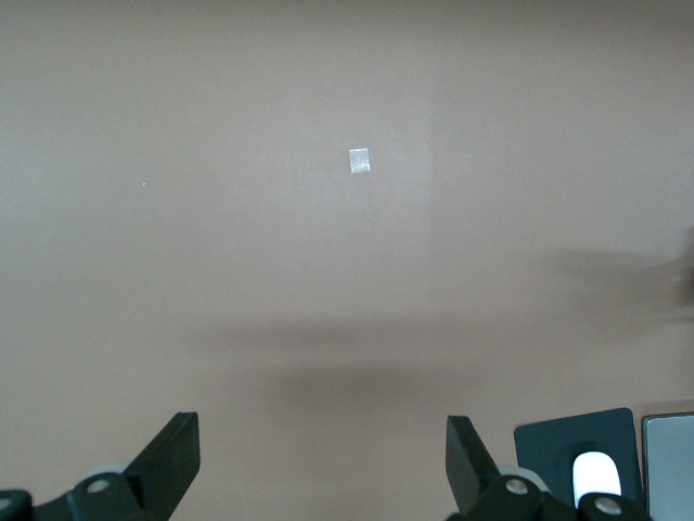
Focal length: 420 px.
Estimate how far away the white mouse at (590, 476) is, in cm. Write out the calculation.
Real size ≈ 5.9 cm
Edge pixels: (572, 481), (617, 470)
Apparent size = √((617 - 572)² + (481 - 470)²) = 46 px
Depth = focal length × real size / apparent size = 420 × 5.9 / 46 = 53.9 cm
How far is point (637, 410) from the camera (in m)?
0.561
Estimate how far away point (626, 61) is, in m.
0.527
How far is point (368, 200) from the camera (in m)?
0.543
